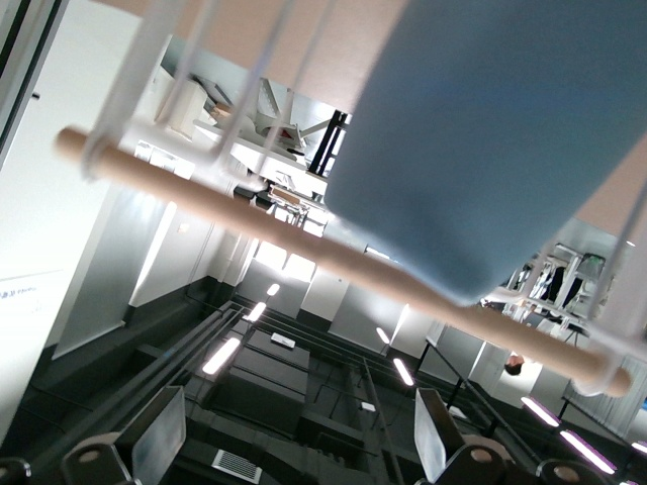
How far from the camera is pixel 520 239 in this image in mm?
118

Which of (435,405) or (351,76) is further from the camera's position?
(351,76)

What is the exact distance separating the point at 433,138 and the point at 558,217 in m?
0.044

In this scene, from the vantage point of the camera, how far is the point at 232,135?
0.128 meters

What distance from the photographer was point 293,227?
0.156 m

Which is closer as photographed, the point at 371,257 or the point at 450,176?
the point at 450,176

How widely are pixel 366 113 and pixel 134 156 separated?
93mm

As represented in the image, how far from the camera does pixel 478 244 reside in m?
0.119

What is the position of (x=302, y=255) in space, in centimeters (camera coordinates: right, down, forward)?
(-0.9, 0.3, 15.6)

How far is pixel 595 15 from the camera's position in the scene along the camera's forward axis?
0.096m

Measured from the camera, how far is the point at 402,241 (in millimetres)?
125

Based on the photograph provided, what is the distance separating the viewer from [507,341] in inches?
6.43

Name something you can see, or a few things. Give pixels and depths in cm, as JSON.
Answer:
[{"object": "rack", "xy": [153, 61], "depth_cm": 15.6}, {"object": "light-blue cup", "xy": [505, 132], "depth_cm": 10.8}]

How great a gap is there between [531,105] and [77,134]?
0.158 meters

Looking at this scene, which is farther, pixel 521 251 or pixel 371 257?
pixel 371 257

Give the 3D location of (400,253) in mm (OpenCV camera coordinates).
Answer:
(24, 2, 126)

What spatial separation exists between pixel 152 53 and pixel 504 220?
145 mm

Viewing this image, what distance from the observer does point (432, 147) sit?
0.114 m
